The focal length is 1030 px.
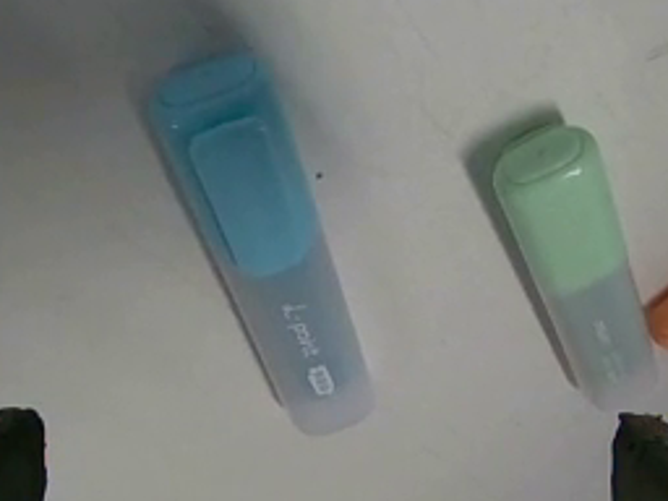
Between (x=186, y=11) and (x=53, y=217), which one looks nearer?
(x=186, y=11)

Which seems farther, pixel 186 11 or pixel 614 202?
pixel 614 202

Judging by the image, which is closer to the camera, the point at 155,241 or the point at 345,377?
the point at 155,241

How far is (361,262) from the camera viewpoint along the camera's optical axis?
24.5cm

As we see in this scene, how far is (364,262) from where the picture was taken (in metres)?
0.245

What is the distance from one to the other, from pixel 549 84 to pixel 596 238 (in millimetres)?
39

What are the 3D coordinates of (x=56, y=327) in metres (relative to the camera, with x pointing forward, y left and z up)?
(0.233, 0.063, -0.018)

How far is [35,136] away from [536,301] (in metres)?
0.141

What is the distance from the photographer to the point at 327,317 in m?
0.237

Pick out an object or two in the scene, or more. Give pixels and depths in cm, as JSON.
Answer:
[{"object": "blue marker", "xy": [254, 230], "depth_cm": 20.4}]

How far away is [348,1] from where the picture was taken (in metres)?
0.194

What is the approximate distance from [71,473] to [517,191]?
142 mm

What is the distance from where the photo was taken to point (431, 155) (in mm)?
227

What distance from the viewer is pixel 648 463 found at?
0.412ft

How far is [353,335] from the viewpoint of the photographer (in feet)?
0.831

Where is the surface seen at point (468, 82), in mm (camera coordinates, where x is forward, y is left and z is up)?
(215, -28, 35)

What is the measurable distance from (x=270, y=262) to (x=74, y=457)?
0.095m

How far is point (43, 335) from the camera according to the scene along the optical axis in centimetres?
23.3
